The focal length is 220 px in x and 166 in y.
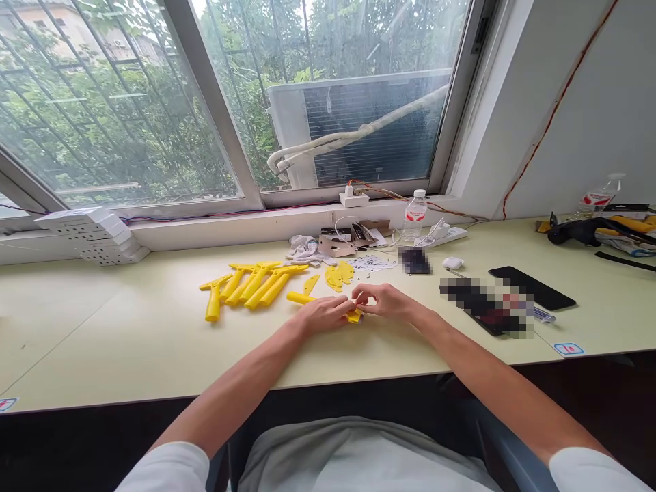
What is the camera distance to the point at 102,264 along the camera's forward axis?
78.2 centimetres

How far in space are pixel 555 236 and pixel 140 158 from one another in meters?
2.04

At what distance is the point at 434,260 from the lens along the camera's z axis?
63.0 centimetres

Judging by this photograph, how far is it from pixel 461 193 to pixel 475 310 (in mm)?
548

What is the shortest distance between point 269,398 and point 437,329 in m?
1.17

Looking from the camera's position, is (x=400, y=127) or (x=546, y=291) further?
(x=400, y=127)

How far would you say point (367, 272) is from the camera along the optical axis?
621 mm

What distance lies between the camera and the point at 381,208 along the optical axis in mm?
788

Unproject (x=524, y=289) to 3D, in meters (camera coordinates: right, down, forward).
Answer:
(0.475, 0.140, 0.530)

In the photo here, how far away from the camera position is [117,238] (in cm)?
71.1

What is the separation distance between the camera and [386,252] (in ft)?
2.31

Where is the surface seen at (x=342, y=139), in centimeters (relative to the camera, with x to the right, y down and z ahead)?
(5.0, -49.2, 76.1)

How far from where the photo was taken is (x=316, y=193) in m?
0.83

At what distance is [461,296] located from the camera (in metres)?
0.50

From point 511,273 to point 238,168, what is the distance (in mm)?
885

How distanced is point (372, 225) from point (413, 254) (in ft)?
0.65

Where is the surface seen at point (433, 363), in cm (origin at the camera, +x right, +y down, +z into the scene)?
(17.9, 26.5, 37.1)

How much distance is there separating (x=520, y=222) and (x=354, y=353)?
2.984ft

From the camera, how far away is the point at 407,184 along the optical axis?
2.798 ft
